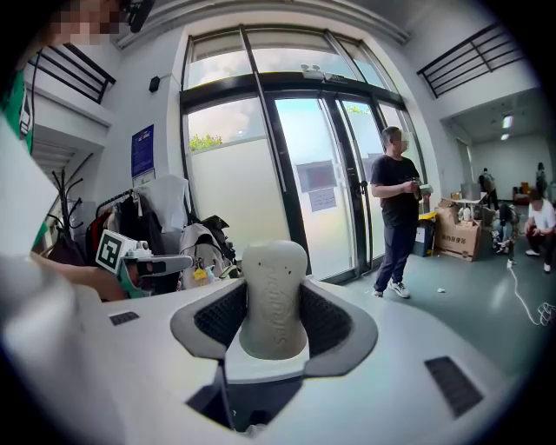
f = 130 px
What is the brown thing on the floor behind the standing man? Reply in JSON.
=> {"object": "cardboard box"}
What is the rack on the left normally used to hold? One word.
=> Clothes
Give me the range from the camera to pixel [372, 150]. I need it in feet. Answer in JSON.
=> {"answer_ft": 4.5}
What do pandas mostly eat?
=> Pandas mostly eat bamboo.
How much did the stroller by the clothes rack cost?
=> I can't tell its price from the photo.
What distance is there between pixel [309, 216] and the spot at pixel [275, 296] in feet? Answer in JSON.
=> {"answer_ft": 4.4}
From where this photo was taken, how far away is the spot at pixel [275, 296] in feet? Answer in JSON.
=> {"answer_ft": 0.3}
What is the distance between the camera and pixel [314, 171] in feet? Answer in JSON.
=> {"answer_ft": 4.4}
